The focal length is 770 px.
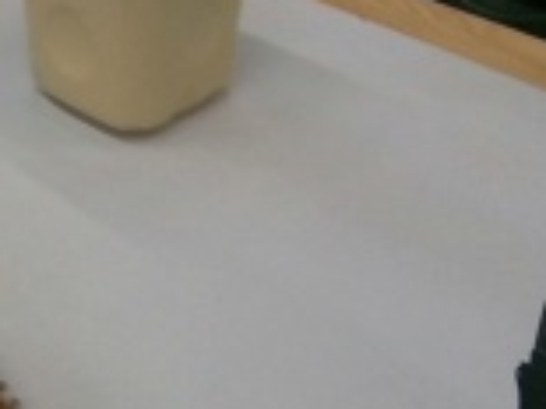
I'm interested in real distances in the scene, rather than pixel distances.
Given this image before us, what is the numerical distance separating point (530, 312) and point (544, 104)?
158mm

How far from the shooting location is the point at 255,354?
0.266 m

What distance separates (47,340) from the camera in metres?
0.257

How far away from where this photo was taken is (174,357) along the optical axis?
0.260m

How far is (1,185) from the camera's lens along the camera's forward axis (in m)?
0.320

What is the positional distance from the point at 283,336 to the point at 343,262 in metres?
0.049

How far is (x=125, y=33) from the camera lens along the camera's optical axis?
1.051 feet

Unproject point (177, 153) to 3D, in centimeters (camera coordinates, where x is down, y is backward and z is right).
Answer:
(-2.3, -35.4, -4.4)

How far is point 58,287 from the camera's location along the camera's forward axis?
278mm

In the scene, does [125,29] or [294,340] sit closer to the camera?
[294,340]

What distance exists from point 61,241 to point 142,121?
7.8 centimetres

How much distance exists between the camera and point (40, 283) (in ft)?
0.910

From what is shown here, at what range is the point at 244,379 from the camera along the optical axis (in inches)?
10.11

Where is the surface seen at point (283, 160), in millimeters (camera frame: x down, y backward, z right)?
(-19, -359, 3)

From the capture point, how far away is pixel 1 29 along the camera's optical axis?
1.401 feet

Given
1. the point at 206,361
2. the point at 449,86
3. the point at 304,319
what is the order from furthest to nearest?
the point at 449,86, the point at 304,319, the point at 206,361

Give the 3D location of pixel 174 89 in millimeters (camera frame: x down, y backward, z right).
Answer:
(-51, -352, -46)

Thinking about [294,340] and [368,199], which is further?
[368,199]

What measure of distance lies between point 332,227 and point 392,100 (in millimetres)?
111

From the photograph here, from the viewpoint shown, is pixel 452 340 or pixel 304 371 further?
pixel 452 340

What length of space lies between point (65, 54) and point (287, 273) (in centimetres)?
14.4

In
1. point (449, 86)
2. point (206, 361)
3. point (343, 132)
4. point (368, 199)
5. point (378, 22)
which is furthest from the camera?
point (378, 22)

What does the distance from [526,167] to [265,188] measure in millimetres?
121
